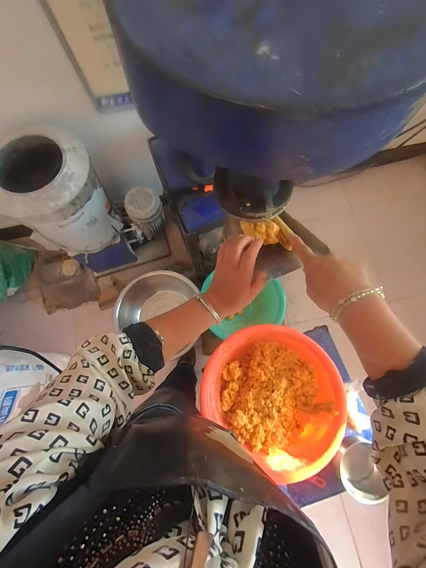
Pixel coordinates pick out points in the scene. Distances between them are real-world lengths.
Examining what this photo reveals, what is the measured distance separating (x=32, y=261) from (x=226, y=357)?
1.54 metres

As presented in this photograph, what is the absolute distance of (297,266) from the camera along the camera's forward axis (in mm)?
433

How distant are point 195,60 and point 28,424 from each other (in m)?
0.35

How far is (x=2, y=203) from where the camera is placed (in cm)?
83.9

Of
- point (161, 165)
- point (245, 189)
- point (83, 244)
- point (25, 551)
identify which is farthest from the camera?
point (83, 244)

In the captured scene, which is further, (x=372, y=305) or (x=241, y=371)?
(x=241, y=371)

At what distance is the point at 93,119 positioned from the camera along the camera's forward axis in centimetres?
111.4

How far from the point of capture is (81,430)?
0.25m

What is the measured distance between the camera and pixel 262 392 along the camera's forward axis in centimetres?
83.9

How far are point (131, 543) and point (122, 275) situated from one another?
5.002 feet

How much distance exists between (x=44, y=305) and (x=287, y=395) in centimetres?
157.2

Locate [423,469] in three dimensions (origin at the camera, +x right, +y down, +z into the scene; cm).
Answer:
(19.3, 17.0, 22.1)

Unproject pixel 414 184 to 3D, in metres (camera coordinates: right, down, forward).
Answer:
(1.577, -0.781, 1.890)

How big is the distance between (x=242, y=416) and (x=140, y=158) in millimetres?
1383

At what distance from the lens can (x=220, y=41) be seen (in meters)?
0.17

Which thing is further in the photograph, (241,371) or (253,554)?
(241,371)

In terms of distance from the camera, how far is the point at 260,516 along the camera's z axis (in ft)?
0.64

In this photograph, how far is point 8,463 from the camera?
7.44 inches

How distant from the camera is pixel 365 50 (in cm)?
16.3

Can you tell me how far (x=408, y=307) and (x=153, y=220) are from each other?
184.8 cm

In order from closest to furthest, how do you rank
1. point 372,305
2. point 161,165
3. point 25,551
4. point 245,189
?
point 25,551
point 372,305
point 245,189
point 161,165

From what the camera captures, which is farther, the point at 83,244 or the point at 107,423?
the point at 83,244

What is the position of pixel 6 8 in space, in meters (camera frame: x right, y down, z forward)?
(-0.820, -1.096, 0.961)
